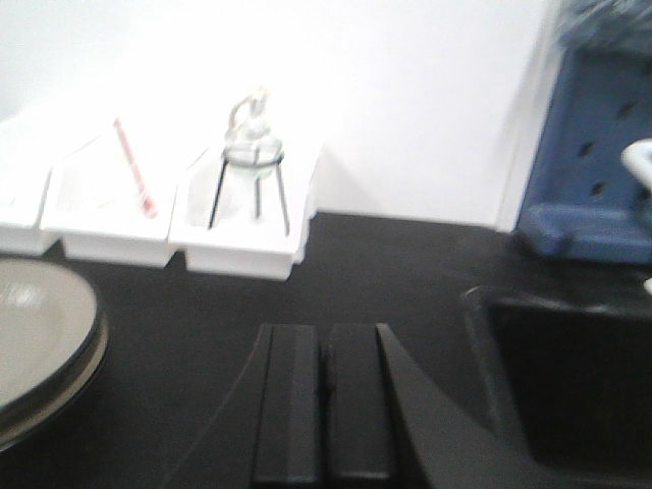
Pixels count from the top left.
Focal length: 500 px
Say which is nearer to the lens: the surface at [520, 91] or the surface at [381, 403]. The surface at [381, 403]
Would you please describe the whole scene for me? The view looks across a dark surface toward a bright white wall, with dark gripper fingers at the bottom centre. White trays stand along the back on the left, one with a reddish stick-like item and another with a pale object on a dark three-legged stand in front of it. Round, beige plate-like items are at the left edge, while a dark recessed basin and a blue item with holes are on the right.
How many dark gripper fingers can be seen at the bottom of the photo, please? Two fingers
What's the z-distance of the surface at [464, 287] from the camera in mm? 646 mm
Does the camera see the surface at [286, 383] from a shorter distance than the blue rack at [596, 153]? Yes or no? Yes
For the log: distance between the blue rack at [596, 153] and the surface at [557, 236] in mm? 136 mm
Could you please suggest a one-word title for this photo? Countertop
